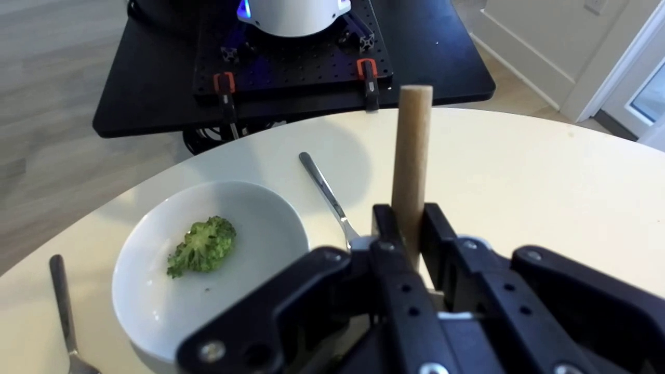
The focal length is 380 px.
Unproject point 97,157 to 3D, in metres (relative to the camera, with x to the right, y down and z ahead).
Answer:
(-0.934, -0.118, 1.499)

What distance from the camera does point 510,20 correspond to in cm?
173.5

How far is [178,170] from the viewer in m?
0.479

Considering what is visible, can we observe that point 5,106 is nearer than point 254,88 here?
No

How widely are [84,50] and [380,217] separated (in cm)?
228.2

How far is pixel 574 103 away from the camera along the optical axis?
5.172 ft

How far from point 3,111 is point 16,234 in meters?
0.714

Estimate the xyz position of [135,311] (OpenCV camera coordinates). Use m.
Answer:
(-0.177, 0.110, 0.338)

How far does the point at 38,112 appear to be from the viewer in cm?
165.8

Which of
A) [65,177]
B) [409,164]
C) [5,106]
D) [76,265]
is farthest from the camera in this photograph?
[5,106]

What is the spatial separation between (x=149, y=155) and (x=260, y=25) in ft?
3.581

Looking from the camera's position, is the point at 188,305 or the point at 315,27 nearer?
the point at 188,305

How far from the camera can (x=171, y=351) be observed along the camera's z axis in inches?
12.59

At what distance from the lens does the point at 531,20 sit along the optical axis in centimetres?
163.8

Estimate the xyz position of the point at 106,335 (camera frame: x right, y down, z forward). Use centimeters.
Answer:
(-21.9, 14.2, 36.4)

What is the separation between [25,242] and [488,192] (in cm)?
148.4

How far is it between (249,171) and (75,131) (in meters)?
1.488

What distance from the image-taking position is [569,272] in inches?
4.35

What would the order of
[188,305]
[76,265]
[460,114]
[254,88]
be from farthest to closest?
[254,88] > [460,114] > [76,265] > [188,305]

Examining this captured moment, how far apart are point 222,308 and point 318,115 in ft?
1.011

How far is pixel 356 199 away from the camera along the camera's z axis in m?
0.450

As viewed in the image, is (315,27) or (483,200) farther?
(315,27)

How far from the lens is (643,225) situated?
1.393 ft
